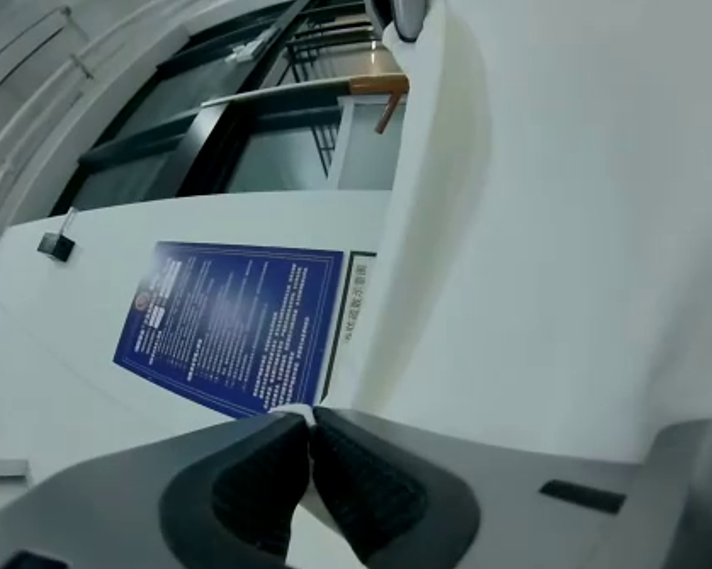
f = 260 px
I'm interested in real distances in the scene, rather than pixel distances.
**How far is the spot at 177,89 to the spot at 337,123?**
2306 mm

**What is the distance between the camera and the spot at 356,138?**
1079 mm

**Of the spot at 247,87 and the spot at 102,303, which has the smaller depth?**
the spot at 102,303

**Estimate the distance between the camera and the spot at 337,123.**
1220 mm

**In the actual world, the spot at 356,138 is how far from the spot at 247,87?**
902 mm

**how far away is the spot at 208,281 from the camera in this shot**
441 mm

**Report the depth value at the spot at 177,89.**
1944 mm

